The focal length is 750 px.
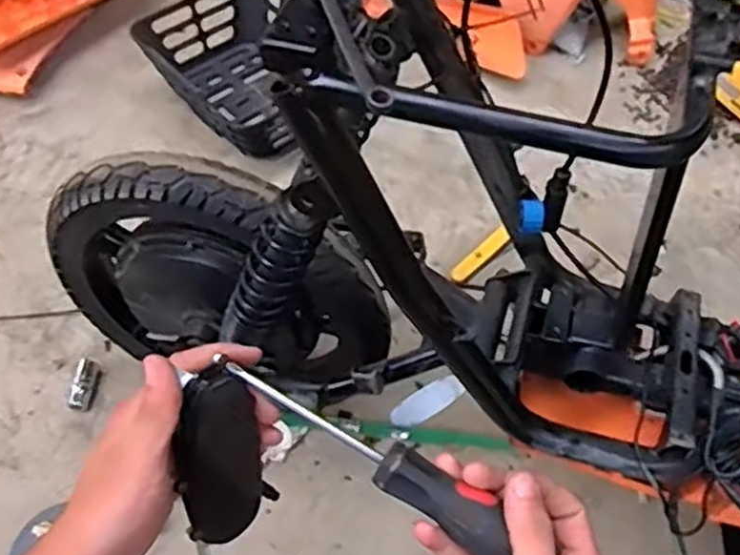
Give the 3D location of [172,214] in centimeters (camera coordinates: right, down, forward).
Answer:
(-18.4, -5.7, 71.9)

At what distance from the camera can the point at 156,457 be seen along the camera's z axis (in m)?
0.375

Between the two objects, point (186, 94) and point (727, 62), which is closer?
point (727, 62)

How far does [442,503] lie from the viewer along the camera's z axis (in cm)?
37.8

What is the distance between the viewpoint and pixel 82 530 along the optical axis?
0.372 metres

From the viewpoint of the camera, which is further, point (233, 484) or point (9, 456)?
point (9, 456)

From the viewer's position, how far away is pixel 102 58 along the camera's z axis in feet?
4.676

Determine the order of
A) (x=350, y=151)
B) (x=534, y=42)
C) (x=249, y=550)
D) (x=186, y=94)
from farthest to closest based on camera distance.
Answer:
(x=534, y=42)
(x=186, y=94)
(x=249, y=550)
(x=350, y=151)

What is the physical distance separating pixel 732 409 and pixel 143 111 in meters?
1.080

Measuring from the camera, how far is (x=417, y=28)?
639 mm

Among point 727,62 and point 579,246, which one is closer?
point 727,62

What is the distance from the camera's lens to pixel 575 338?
0.703 metres

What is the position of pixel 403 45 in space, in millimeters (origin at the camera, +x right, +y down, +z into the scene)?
(30, -195, 656)

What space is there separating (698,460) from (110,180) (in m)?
0.620

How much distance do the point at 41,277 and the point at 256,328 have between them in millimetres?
585

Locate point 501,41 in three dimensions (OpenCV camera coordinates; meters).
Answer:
(0.243, -0.429, 1.409)

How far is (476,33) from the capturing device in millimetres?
1411

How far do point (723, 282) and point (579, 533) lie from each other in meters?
0.900

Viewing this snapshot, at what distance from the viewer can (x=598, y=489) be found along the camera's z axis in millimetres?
964

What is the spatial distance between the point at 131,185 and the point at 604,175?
856 mm

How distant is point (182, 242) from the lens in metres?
0.778

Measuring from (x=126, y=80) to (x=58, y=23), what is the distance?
0.453 ft

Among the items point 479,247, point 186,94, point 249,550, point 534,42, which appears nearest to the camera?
point 249,550
